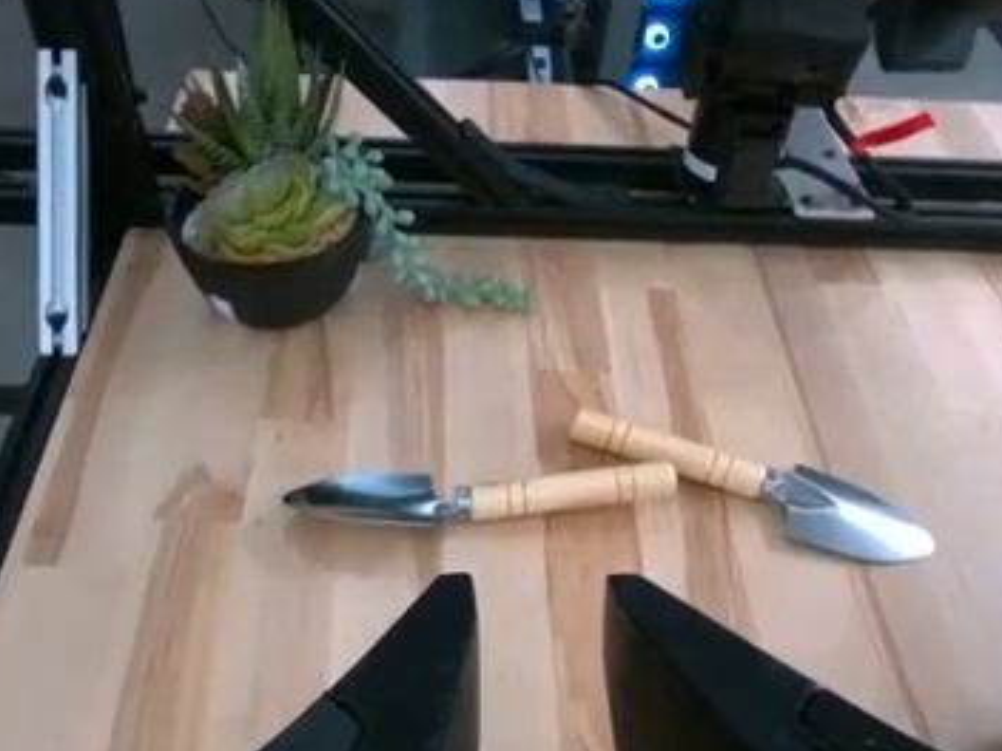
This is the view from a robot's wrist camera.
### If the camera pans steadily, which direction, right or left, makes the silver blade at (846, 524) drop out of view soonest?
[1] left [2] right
[1] left

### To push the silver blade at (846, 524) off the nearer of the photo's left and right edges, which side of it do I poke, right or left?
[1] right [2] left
[2] left

